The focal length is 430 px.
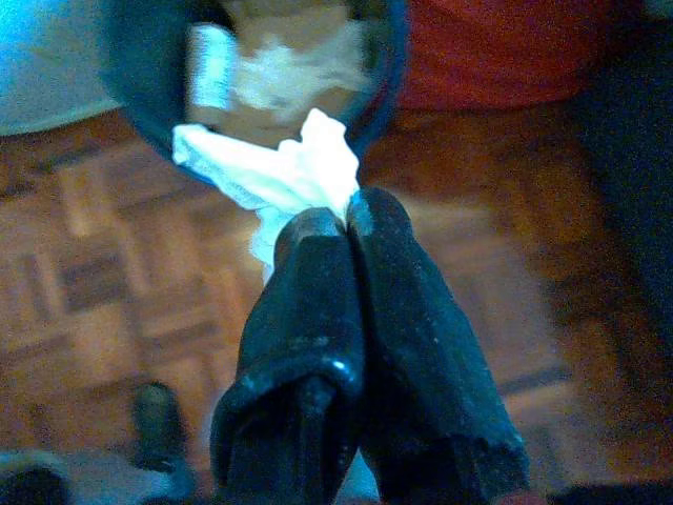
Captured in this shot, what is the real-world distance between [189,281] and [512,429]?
675mm

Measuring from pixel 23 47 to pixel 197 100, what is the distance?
0.223m

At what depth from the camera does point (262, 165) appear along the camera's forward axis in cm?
10.1

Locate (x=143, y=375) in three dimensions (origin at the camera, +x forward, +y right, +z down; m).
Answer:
(0.678, -0.305, 0.200)

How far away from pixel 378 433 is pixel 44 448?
834 mm

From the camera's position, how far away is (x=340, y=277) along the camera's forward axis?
0.202 feet

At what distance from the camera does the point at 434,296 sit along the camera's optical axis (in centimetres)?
6.2

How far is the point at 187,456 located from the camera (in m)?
0.667

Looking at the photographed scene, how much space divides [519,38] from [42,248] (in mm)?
775

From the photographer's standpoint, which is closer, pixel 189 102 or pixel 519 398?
pixel 189 102

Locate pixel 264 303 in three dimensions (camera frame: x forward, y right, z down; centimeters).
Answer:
(6.3, -1.0, 0.8)

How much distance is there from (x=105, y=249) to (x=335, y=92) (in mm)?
457

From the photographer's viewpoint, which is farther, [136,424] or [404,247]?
[136,424]

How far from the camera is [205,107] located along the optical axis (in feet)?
1.756

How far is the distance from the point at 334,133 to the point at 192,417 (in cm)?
67.7

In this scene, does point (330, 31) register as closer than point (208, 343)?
Yes

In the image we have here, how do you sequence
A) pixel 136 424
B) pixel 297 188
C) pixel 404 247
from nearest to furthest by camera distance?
pixel 404 247, pixel 297 188, pixel 136 424

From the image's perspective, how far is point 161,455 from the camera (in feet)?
2.074

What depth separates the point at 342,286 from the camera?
0.060m

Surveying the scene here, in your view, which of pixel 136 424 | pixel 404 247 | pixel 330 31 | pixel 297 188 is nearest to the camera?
pixel 404 247

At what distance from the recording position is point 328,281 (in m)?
0.060

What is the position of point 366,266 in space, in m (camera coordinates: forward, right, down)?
(0.066, 0.005, 0.003)

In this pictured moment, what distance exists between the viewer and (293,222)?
3.37 inches
